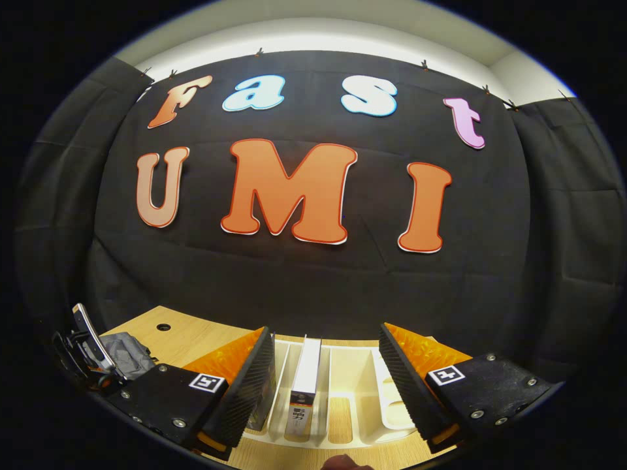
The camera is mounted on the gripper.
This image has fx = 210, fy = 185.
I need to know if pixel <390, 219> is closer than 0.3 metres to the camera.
no
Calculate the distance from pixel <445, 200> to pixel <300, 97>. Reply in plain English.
The distance separating pixel <445, 200> and pixel <300, 97> is roughly 567 millimetres.
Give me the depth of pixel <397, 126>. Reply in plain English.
The range from the camera to pixel <397, 126> is 512 millimetres.
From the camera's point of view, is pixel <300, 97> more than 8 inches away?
yes
